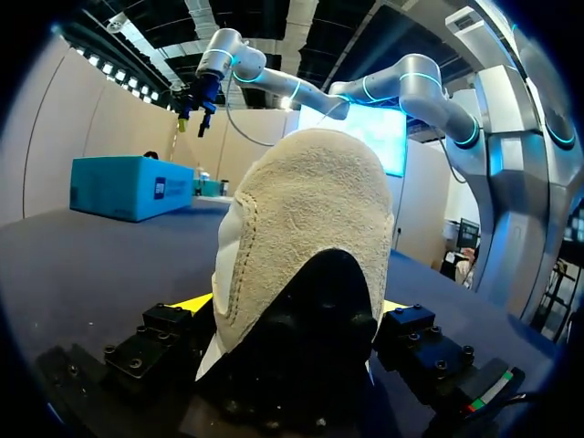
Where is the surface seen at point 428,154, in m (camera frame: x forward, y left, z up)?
(2.003, -1.872, 0.933)

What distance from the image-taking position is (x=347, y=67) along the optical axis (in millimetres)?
3010

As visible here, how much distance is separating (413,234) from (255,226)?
2.705m

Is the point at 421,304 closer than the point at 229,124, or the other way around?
the point at 421,304

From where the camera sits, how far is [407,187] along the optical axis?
2.116 m

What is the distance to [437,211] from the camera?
2113 millimetres

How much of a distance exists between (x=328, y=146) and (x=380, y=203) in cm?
3.2

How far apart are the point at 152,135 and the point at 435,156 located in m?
3.889

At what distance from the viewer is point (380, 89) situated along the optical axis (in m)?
0.444

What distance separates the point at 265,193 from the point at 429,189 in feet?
9.147

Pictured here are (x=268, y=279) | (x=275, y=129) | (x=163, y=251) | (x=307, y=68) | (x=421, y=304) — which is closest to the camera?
(x=268, y=279)

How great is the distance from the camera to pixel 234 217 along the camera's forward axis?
0.072m

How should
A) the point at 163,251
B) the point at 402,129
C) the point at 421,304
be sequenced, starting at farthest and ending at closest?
the point at 402,129
the point at 163,251
the point at 421,304

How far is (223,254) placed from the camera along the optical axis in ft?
0.234

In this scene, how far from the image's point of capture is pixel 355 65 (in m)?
2.746

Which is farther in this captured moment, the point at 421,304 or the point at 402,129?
the point at 402,129

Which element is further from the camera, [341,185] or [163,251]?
[163,251]

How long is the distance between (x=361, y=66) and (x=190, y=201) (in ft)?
13.072

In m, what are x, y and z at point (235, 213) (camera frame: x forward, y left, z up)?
(0.072, 0.021, 0.004)

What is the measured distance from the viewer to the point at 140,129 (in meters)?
1.712

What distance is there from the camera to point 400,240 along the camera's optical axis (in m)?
2.229

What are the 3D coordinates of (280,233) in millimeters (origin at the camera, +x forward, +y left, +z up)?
(66, 3, -3)

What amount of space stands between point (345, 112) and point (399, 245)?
2.116m
